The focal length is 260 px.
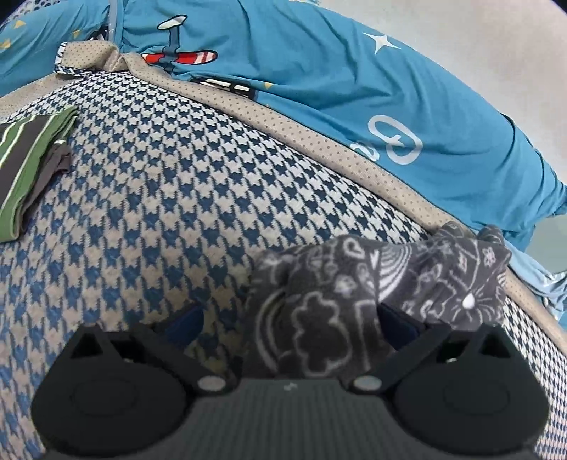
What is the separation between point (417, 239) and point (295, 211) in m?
0.144

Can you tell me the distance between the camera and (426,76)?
24.0 centimetres

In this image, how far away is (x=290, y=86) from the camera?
0.288 m

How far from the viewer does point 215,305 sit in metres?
0.173

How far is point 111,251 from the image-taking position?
0.545ft

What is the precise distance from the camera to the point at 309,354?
0.413ft

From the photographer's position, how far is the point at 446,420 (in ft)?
0.136

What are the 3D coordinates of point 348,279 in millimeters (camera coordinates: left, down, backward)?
(-32, 19, -143)

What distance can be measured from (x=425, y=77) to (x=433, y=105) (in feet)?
0.124

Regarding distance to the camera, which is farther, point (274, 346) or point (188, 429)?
point (274, 346)

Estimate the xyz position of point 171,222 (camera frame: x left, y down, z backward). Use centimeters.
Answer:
(9.4, -1.8, -19.7)

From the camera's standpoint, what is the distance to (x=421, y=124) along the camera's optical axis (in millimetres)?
264

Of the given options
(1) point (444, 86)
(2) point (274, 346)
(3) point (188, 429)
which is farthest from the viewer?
(1) point (444, 86)

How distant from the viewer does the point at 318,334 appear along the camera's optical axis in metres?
0.130

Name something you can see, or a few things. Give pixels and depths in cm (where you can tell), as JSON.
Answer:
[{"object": "blue printed bedsheet", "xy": [354, 88], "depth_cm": 26.9}, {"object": "folded green-striped garment", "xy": [28, 166]}, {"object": "houndstooth bed cover", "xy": [160, 198], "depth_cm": 20.6}]

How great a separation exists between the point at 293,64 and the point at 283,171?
0.153 m

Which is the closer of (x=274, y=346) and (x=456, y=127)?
(x=274, y=346)

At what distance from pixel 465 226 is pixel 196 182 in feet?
1.023
